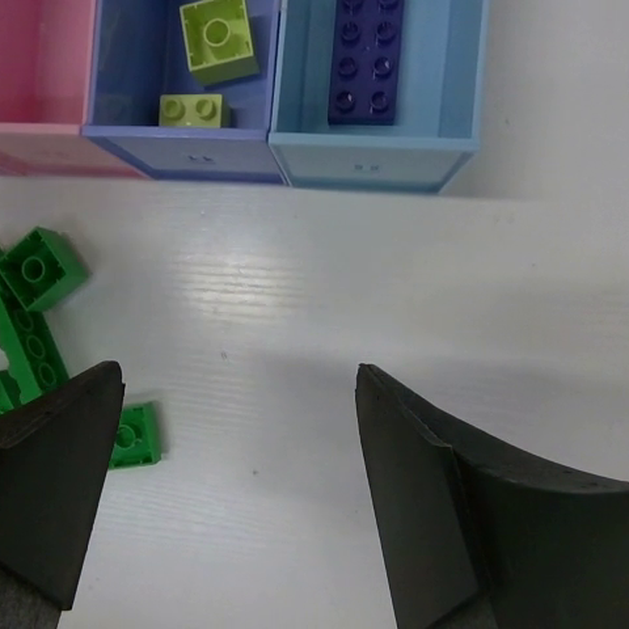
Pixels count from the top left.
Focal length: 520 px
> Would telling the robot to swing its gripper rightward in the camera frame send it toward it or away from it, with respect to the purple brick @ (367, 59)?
Toward it.
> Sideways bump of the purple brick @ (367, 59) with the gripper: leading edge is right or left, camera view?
Right.
